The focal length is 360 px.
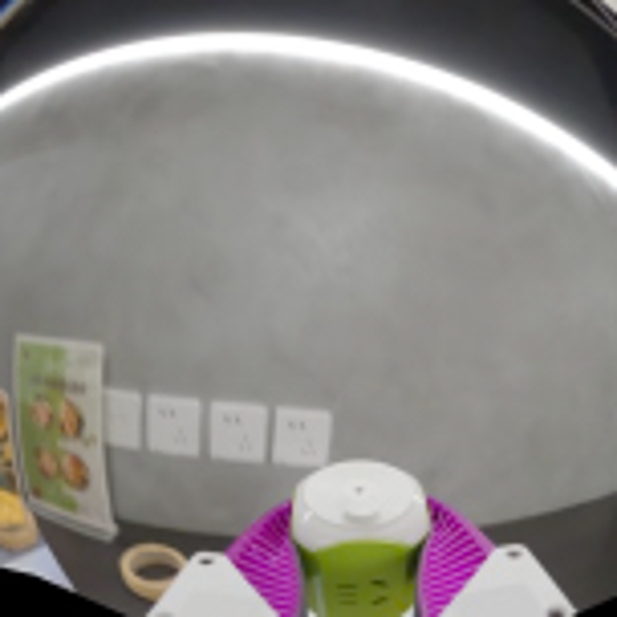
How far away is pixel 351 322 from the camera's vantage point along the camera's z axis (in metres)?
0.56

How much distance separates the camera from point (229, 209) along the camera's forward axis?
1.805 feet

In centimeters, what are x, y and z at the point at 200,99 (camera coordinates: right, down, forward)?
(-21.4, -40.4, 56.5)

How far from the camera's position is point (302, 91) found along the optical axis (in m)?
0.59

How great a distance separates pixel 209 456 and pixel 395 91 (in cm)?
76.1

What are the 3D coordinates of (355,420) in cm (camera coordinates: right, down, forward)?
(7.3, 17.6, 54.3)

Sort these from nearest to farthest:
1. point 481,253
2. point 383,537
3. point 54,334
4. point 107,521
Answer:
point 383,537 < point 107,521 < point 54,334 < point 481,253

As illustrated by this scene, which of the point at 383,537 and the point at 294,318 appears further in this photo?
the point at 294,318

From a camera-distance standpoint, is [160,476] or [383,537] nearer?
[383,537]

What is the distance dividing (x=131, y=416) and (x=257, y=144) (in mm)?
492

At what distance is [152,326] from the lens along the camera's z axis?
0.52 metres

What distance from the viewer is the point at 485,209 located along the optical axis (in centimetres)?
61.1

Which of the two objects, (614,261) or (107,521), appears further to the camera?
(614,261)

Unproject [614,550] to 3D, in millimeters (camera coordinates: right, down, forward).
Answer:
(569, 436, 341)

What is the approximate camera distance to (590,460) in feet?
1.98

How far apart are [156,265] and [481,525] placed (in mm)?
768

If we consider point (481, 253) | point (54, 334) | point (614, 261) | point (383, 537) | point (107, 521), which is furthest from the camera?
point (614, 261)

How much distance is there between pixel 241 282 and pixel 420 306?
29.2cm

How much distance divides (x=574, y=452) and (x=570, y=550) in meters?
0.27

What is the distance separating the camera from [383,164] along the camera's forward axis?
59.2 centimetres

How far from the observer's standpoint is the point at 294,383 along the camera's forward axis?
537 millimetres

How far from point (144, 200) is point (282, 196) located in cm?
23.5

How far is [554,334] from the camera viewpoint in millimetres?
610
